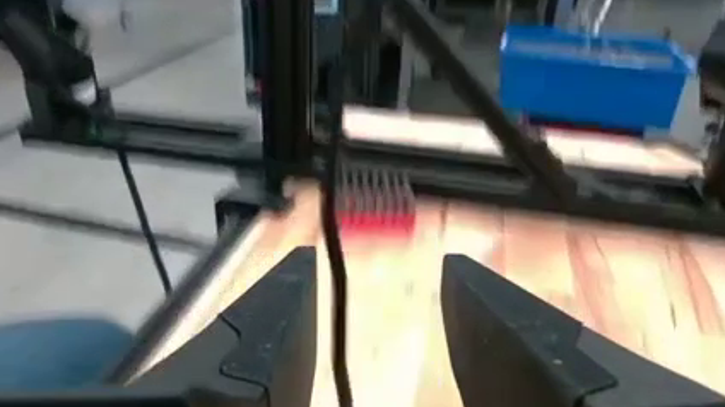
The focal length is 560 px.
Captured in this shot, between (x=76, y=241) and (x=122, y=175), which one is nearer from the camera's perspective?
(x=76, y=241)

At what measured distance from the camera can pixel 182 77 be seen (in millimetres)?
3020

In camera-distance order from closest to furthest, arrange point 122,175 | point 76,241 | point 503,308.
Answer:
point 503,308 < point 76,241 < point 122,175

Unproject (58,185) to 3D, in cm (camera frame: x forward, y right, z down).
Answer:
(192.9, -109.7, -6.4)

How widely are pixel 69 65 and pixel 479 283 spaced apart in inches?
20.13

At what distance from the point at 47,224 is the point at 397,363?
173.8 cm

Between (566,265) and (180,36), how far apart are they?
3.983 metres

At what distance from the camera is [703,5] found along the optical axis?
416.5cm

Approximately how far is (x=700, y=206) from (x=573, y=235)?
0.336 ft

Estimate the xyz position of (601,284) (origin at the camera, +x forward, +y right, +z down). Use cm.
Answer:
(37.2, 15.5, 5.3)

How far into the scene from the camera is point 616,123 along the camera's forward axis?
5.756 feet

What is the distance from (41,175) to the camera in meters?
1.987

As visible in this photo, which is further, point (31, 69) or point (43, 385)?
point (31, 69)

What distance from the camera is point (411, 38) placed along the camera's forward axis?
40.0 centimetres

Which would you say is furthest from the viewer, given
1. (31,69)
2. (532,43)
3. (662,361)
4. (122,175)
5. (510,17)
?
(510,17)

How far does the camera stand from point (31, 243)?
5.284 feet

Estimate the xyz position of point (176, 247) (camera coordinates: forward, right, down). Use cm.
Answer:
(164.1, -56.0, 13.1)

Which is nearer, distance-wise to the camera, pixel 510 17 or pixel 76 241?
pixel 76 241

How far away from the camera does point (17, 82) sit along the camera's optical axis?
2.911 metres

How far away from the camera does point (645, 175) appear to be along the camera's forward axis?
476 mm

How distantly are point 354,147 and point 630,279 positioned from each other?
245 millimetres

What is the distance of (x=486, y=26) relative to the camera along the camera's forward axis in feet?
9.811

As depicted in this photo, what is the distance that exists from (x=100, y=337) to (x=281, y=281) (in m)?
0.415
